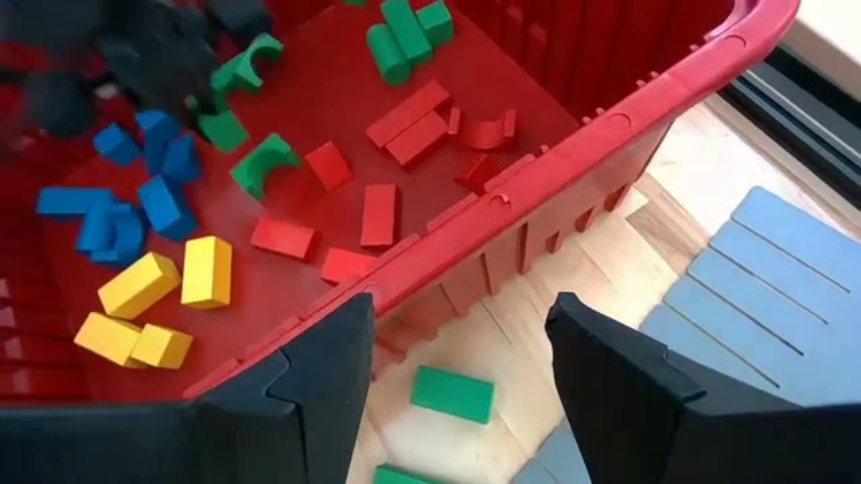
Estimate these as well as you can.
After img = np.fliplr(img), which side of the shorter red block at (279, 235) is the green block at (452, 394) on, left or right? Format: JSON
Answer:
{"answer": "left"}
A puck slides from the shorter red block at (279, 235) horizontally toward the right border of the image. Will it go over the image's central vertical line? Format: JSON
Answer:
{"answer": "yes"}
